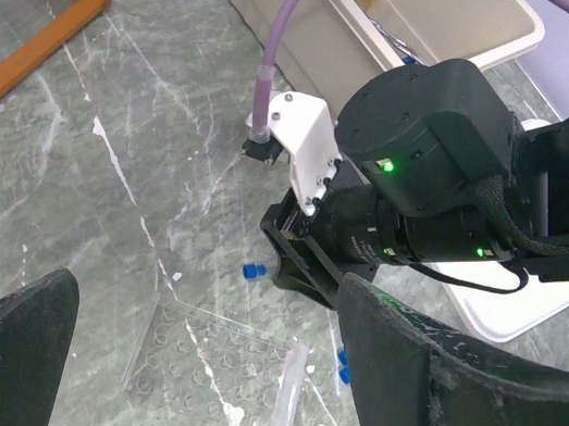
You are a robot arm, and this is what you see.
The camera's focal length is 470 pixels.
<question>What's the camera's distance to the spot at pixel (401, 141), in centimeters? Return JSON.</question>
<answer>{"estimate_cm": 22.6}</answer>
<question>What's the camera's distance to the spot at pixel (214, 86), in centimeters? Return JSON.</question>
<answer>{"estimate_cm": 50.6}</answer>
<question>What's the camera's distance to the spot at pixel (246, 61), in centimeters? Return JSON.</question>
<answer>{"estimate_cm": 53.7}</answer>
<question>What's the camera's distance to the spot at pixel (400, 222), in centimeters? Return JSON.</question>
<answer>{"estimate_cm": 29.8}</answer>
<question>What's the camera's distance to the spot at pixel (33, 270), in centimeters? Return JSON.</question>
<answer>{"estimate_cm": 35.8}</answer>
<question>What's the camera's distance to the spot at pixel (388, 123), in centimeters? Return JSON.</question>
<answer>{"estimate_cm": 23.5}</answer>
